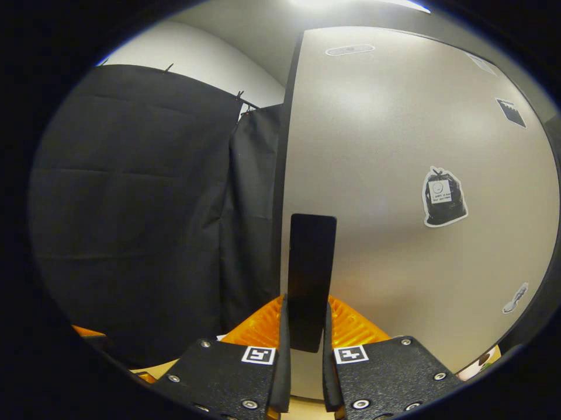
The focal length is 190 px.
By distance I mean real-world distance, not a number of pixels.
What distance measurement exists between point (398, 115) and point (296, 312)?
0.21m

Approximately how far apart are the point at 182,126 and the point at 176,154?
150mm

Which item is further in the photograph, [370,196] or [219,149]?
[219,149]

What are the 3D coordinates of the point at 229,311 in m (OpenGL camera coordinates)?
(-0.300, -0.625, -0.861)

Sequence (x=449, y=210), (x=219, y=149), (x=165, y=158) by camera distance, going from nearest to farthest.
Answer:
(x=449, y=210) → (x=165, y=158) → (x=219, y=149)

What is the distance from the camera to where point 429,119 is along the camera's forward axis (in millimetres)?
107

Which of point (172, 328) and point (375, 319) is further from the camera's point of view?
point (172, 328)

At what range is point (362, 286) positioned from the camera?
13.5cm

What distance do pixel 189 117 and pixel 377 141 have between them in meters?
0.90

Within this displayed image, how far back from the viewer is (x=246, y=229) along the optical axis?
2.771 feet

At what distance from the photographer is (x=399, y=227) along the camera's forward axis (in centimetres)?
12.2

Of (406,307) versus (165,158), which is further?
(165,158)

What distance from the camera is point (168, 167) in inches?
28.35

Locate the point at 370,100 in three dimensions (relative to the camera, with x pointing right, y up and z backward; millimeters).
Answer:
(80, 120, -131)

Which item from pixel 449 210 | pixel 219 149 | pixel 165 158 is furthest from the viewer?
pixel 219 149

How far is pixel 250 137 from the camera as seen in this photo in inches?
35.41

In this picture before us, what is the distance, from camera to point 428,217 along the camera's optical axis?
0.363ft

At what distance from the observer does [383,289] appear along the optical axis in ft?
0.41

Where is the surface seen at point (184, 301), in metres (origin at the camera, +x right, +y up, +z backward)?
(-0.537, -0.545, -0.789)

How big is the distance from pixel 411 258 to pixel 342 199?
80mm

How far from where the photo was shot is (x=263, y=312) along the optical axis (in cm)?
11.2

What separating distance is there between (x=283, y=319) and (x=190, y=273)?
867 mm

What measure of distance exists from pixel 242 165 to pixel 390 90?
2.651 ft
